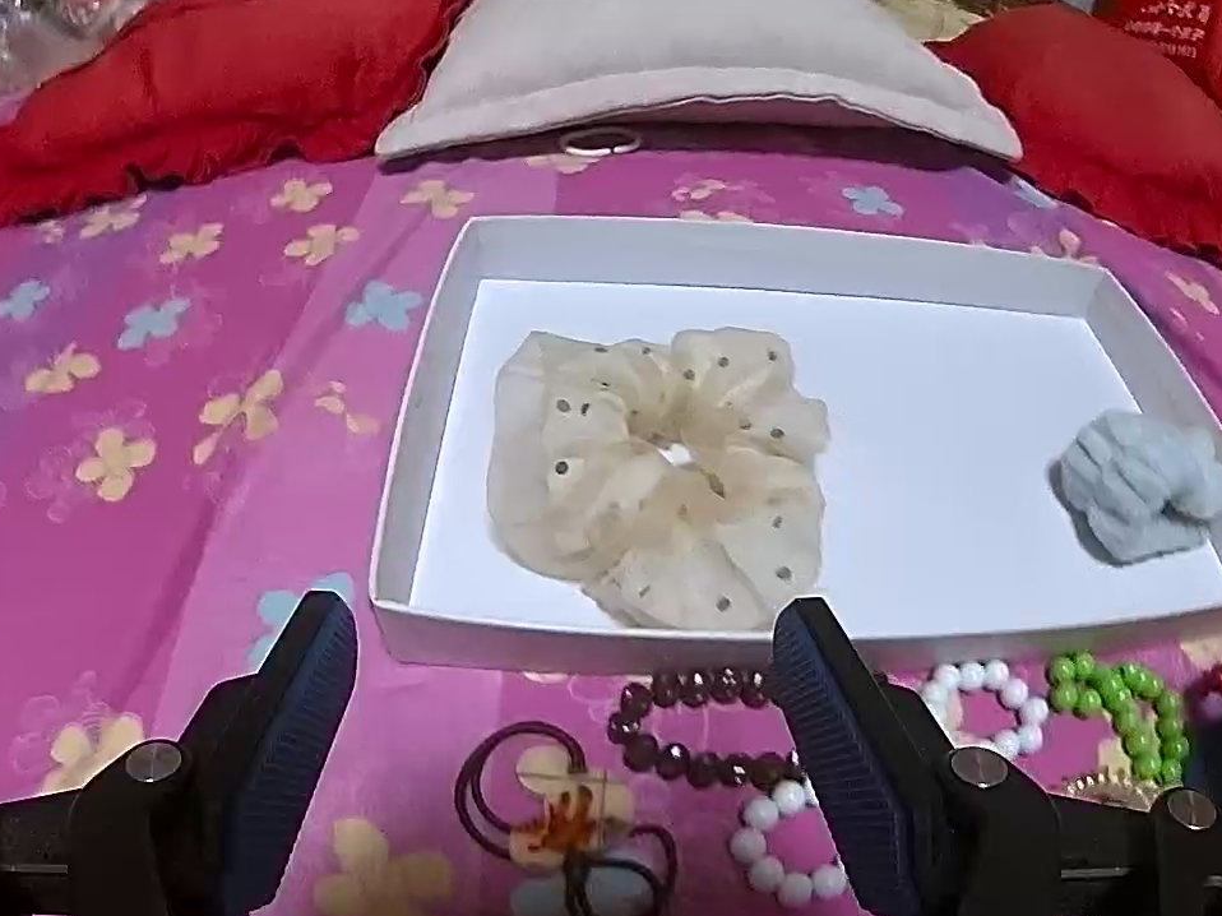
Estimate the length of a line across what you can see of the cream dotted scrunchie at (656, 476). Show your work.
Real span ≈ 10.4 cm
Opposite edges: (488, 471), (818, 481)
Apparent span = √((818 − 488)² + (481 − 471)²) = 330 px
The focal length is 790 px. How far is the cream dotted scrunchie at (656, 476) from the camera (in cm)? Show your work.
Depth = focal length × real span ÷ apparent span = 790 × 10.4 ÷ 330 = 24.9 cm
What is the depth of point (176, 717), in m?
0.207
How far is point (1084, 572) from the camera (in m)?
0.244
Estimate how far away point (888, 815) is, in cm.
6.9
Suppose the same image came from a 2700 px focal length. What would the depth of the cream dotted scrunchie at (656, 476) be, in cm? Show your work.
Depth = focal length × real span ÷ apparent span = 2700 × 10.4 ÷ 330 = 85.1 cm
